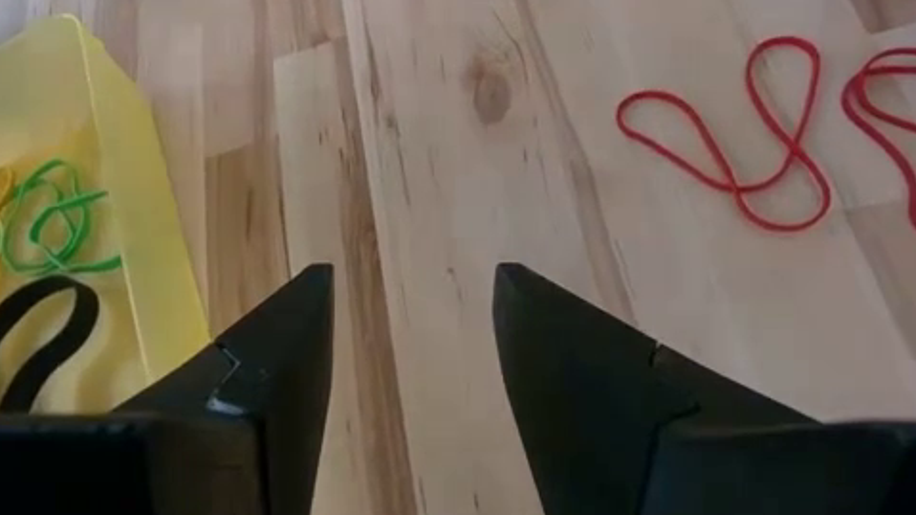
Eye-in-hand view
I need to line up with the shallow translucent yellow plastic bin at (41, 104). How far sideways? Roughly is fine. Tell me briefly.
Answer: Just about 20 cm to the left.
